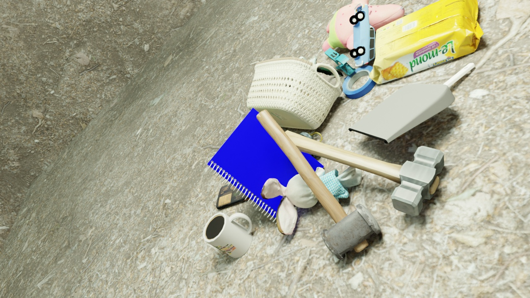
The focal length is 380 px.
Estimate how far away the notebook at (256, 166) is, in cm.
85.4
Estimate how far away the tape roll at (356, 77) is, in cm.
95.3
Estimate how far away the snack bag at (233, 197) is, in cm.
102.6
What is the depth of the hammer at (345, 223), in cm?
72.3
